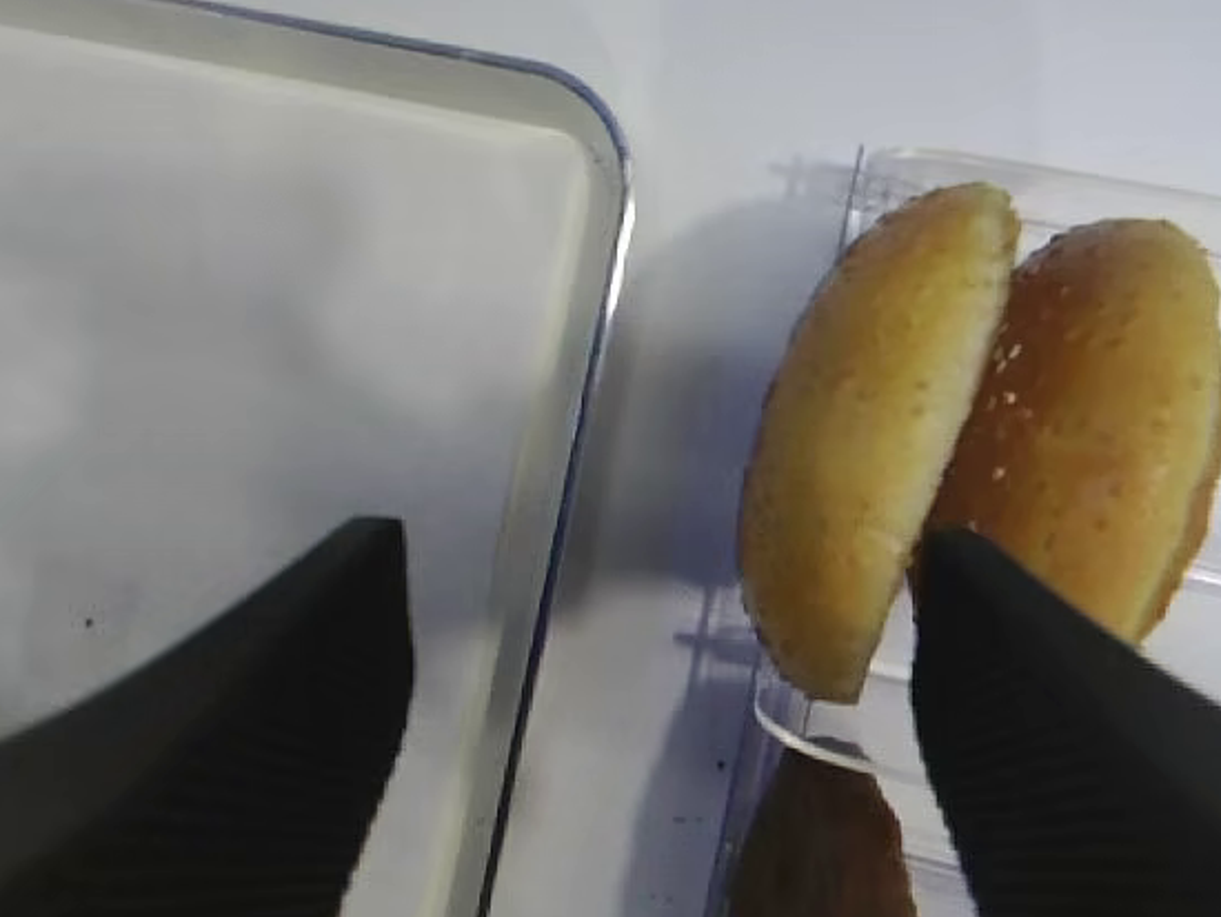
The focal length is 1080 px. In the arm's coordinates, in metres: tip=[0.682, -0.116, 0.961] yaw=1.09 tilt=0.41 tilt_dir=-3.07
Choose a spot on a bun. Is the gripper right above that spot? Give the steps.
Bun: pixel (873, 389)
Spot straight below the gripper: (745, 503)
Offset right in the picture ~ 0.020 m
Offset up in the picture ~ 0.020 m
Picture right, in the arm's axes = (cos(yaw), sin(yaw)) = (cos(1.09), sin(1.09)) = (0.462, 0.887)
Picture up, in the arm's axes = (-sin(yaw), cos(yaw)) = (-0.887, 0.462)
Move = offset right * picture right + offset up * picture up = 0.020 * (0.462, 0.887) + 0.020 * (-0.887, 0.462) = (-0.009, 0.027) m
New position = tip + move = (0.682, -0.116) + (-0.009, 0.027) = (0.673, -0.089) m
Length of the move = sqrt((-0.009)**2 + 0.027**2) = 0.028 m
Lined up (within 0.02 m)? 0.028 >= 0.02, so no
